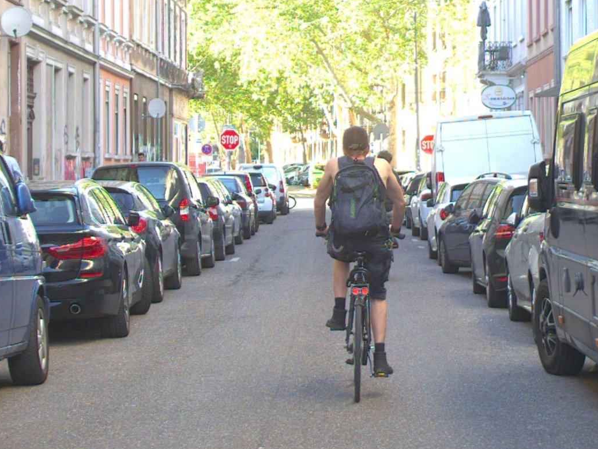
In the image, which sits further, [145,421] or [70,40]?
[70,40]

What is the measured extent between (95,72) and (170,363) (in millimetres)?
32098

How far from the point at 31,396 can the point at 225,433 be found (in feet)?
8.85

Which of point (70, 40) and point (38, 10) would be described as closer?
point (38, 10)

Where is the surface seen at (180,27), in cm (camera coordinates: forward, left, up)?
(6962, 418, 689)

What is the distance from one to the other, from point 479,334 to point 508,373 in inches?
137

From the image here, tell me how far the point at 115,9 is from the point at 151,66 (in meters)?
8.86

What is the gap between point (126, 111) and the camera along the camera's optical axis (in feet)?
177

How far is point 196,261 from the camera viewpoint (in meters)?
26.1

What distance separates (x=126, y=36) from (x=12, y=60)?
1677 cm

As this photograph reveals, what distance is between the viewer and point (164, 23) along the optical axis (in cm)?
6410

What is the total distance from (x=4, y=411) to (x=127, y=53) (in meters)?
40.7

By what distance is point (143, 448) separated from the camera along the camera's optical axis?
1090 cm

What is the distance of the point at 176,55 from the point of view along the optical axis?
67432mm

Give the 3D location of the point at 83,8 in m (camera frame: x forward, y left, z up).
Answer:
(45.07, 4.90, 4.88)

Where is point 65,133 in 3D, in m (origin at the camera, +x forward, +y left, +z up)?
(42.29, 4.98, 1.93)

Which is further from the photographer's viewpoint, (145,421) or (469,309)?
(469,309)

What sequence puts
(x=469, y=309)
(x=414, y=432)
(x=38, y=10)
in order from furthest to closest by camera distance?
(x=38, y=10), (x=469, y=309), (x=414, y=432)

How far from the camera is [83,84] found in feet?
148

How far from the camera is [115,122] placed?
166 feet

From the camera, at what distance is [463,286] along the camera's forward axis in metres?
25.8

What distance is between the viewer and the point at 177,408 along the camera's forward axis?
12.7m

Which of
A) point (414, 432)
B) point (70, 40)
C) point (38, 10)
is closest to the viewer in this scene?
point (414, 432)
